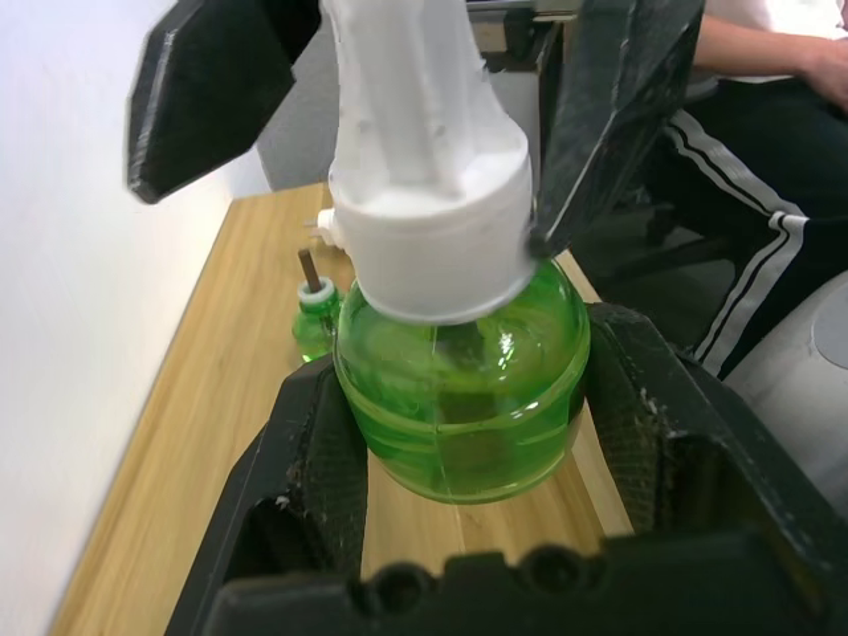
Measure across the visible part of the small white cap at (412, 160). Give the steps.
Physical span ≈ 2.3 cm
Edge pixels: (333, 163), (528, 156)
Span in pixels = √((528 - 333)² + (163 - 156)²) = 195 px
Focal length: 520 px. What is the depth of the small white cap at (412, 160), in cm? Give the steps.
Distance from the camera = focal length · physical span / span in pixels = 520 · 2.3 / 195 = 6.1 cm
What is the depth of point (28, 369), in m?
0.25
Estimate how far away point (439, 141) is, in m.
0.06
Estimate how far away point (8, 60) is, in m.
0.26
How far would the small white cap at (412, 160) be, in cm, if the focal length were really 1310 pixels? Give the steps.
Distance from the camera = focal length · physical span / span in pixels = 1310 · 2.3 / 195 = 15.5 cm
